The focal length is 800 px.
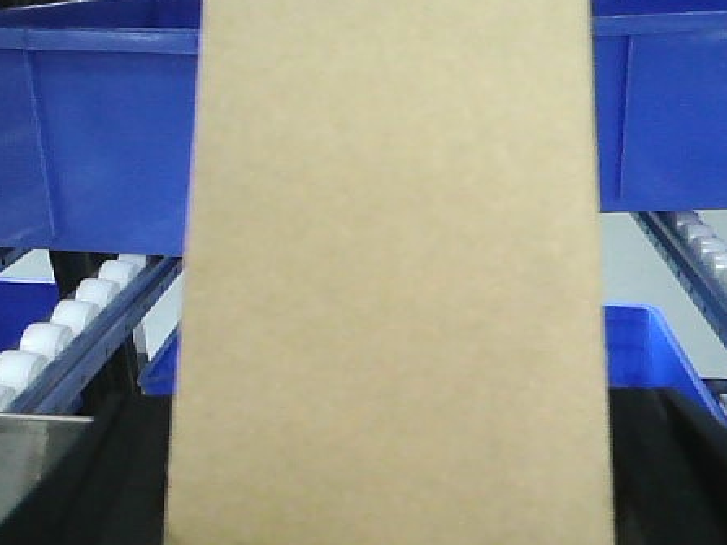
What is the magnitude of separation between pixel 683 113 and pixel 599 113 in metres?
0.07

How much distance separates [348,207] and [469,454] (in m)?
0.03

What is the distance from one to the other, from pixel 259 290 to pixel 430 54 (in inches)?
1.26

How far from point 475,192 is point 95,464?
0.174 feet

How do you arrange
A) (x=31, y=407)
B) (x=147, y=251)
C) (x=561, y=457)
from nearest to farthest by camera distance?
(x=561, y=457) → (x=31, y=407) → (x=147, y=251)

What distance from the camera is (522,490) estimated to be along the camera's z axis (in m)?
0.08

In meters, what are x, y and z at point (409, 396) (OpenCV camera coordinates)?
(0.005, 0.013, 0.085)

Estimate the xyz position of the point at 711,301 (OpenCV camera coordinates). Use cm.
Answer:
(26.6, 2.2, 61.5)

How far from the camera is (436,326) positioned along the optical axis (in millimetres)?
85

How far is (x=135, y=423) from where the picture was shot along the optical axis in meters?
0.10

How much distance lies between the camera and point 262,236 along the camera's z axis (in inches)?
3.44

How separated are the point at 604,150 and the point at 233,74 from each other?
0.64m

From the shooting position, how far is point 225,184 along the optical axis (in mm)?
88

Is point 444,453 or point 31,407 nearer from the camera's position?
point 444,453

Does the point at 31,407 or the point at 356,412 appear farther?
the point at 31,407

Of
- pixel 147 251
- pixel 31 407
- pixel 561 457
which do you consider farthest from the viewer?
pixel 147 251

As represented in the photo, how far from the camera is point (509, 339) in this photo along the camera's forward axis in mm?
85

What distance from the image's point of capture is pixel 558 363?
84mm

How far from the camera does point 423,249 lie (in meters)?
0.09

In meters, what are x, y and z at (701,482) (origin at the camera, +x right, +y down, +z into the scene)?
(0.042, 0.026, 0.100)

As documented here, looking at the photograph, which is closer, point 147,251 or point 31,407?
point 31,407

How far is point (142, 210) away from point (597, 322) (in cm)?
57.0

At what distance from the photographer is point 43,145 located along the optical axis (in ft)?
1.98
